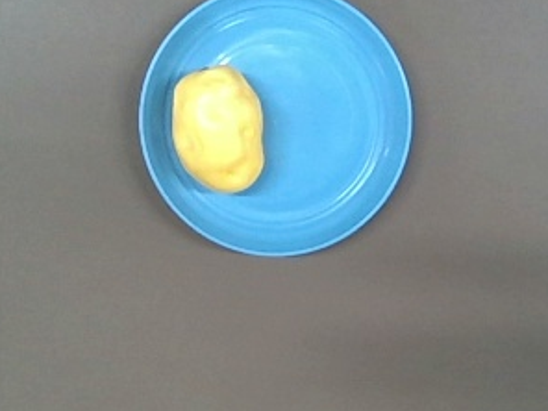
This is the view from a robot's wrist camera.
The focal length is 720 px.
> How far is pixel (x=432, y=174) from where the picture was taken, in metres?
0.557 metres
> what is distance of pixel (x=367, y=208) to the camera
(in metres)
0.539 metres
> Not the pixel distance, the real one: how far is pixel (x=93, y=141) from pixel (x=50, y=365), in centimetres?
18.4 centimetres
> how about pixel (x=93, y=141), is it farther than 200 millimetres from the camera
yes
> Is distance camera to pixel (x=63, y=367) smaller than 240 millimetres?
no
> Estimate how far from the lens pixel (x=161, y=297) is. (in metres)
0.571 metres
